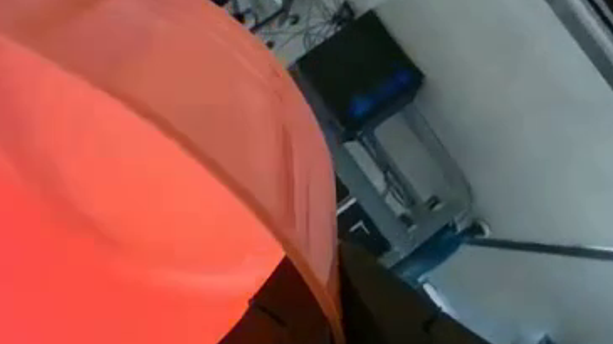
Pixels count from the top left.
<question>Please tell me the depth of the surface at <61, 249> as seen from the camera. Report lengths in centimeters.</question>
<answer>14.7 centimeters</answer>
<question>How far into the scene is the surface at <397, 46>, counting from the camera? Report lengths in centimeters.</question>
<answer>271.4 centimeters</answer>
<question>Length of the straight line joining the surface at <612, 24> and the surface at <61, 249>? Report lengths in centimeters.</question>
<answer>44.0 centimeters</answer>
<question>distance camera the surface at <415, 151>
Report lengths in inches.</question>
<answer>132.3 inches</answer>
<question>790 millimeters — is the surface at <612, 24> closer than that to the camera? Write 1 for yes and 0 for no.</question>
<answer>1</answer>
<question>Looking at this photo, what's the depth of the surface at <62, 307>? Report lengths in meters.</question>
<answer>0.144 meters</answer>
